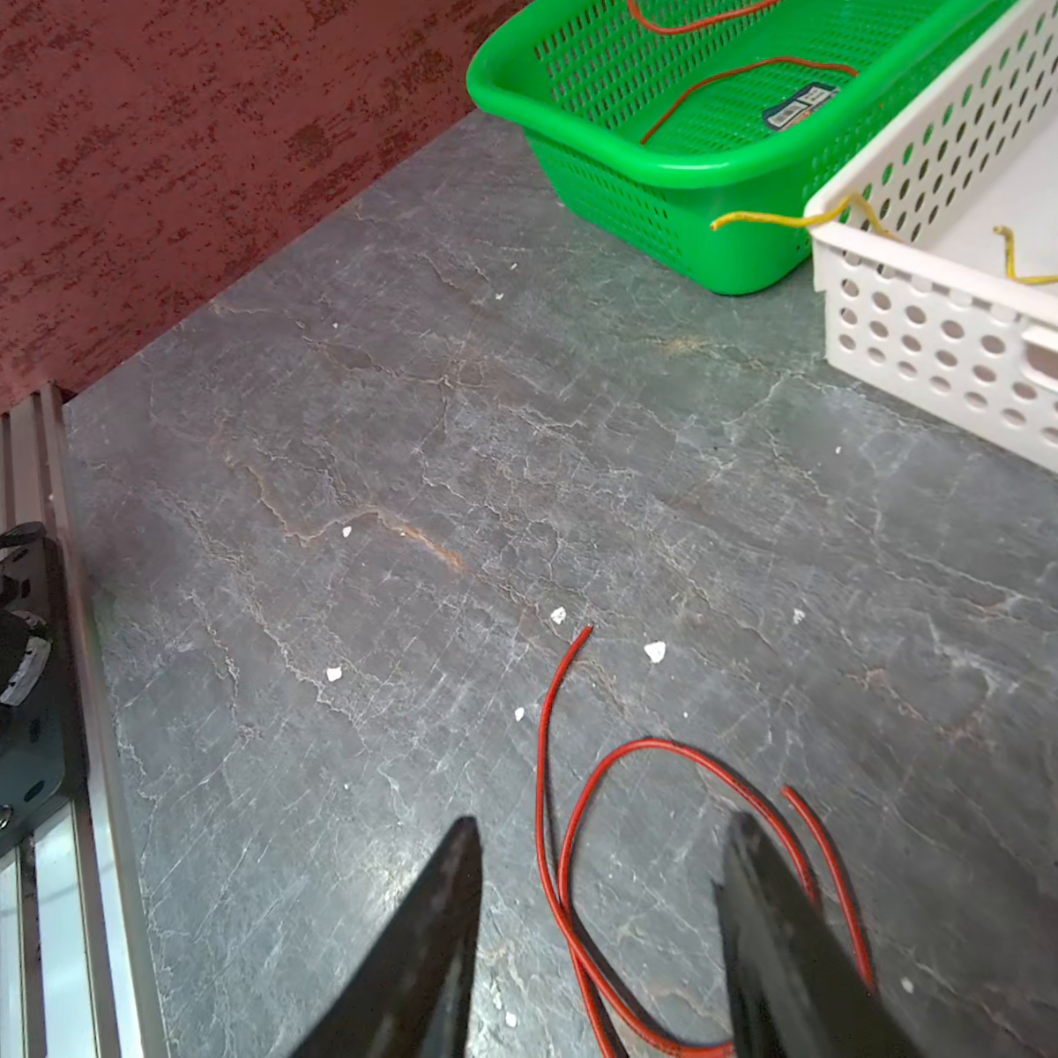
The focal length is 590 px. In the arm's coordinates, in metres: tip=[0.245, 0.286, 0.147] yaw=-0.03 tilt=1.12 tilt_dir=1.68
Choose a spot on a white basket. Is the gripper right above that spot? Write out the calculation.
White basket: pixel (1028, 167)
Spot straight below the gripper: (706, 926)
Gap right in the image ≈ 0.212 m
Gap up in the image ≈ 0.323 m
Image right, in the arm's axes = (cos(yaw), sin(yaw)) = (cos(-0.03), sin(-0.03)) = (1.000, -0.030)
Image up, in the arm's axes = (-sin(yaw), cos(yaw)) = (0.030, 1.000)
Move = gap right × image right + gap up × image up = 0.212 × (1.000, -0.030) + 0.323 × (0.030, 1.000) = (0.222, 0.317) m
New position = tip + move = (0.245, 0.286) + (0.222, 0.317) = (0.467, 0.603) m
Length of the move = √(0.222² + 0.317²) = 0.387 m
Lined up (within 0.02 m)? 0.387 ≥ 0.02, so no
